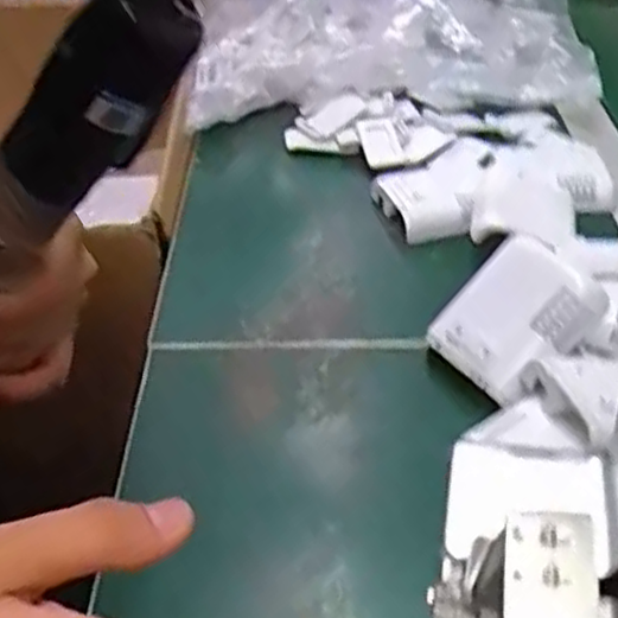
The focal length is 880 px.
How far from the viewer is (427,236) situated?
22.22 inches

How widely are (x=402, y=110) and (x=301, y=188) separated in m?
0.11

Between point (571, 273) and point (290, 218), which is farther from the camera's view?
point (290, 218)

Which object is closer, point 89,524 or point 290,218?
point 89,524

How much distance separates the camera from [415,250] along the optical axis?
567 mm

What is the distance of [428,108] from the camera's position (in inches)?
26.94

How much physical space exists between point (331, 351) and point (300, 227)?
173mm

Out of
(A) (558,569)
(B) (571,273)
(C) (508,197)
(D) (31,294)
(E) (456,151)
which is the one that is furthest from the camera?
(E) (456,151)

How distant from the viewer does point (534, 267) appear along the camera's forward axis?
0.45 m

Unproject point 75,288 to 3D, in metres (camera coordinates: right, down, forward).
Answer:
(-0.105, -0.009, 0.401)

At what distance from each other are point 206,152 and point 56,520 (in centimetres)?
44.0

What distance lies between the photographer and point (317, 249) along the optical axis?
2.023 feet

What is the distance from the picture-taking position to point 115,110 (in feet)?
0.99

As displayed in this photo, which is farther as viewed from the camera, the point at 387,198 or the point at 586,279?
the point at 387,198

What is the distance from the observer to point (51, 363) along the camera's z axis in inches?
16.59

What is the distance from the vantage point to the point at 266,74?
26.53 inches

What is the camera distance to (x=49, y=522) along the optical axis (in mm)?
264

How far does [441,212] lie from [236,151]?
0.615 feet

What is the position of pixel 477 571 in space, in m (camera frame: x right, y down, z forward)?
(0.053, 0.082, 0.274)

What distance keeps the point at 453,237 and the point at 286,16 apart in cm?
36.5

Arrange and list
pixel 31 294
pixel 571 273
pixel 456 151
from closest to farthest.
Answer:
pixel 31 294
pixel 571 273
pixel 456 151

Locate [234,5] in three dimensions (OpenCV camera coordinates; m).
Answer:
(-0.069, -0.281, 0.822)

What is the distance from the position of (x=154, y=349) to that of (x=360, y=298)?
0.476ft
